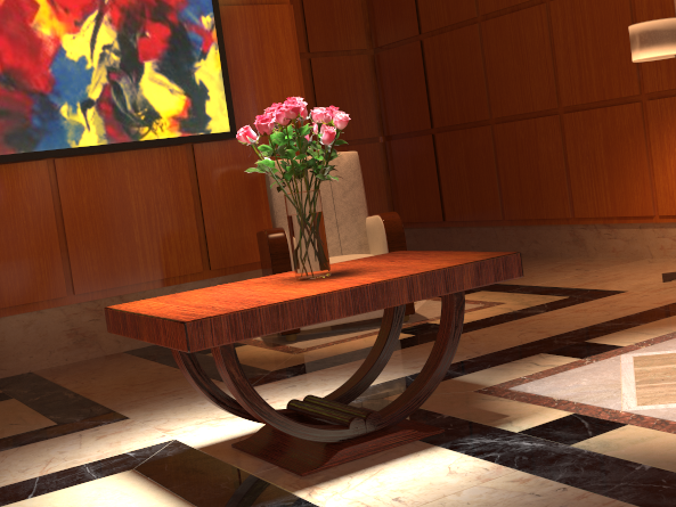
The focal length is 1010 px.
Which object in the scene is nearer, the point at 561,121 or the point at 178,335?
the point at 178,335

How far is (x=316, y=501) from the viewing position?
277 cm

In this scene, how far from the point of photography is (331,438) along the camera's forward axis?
3.10m

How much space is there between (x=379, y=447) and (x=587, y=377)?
97 cm

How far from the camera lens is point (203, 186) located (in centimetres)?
602

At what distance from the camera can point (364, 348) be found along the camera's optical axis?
4903mm

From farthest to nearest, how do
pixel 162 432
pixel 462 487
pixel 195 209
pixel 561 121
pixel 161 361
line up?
pixel 561 121 → pixel 195 209 → pixel 161 361 → pixel 162 432 → pixel 462 487

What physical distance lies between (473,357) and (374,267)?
1.08 metres

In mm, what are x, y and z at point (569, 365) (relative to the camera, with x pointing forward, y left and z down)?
(3920, -906, 438)

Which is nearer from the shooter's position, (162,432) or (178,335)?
(178,335)

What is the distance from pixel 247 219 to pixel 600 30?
2.68 m

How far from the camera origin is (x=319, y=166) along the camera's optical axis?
10.8 feet

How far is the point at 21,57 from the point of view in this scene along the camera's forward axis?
544 centimetres

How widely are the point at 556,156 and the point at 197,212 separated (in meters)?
2.73

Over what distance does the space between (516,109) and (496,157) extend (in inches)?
19.1

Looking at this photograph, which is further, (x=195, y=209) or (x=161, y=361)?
(x=195, y=209)

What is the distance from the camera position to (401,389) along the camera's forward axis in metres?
3.93

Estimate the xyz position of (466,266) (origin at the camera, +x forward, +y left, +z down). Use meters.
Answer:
(3.17, -0.41, 0.04)

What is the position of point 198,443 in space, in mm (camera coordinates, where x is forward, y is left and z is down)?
(3562, 478, 658)

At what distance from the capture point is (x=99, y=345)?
577cm

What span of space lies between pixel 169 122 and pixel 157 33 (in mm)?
508

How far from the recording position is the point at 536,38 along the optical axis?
23.6 feet

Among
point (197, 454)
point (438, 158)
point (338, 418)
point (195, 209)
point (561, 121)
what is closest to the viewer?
point (338, 418)
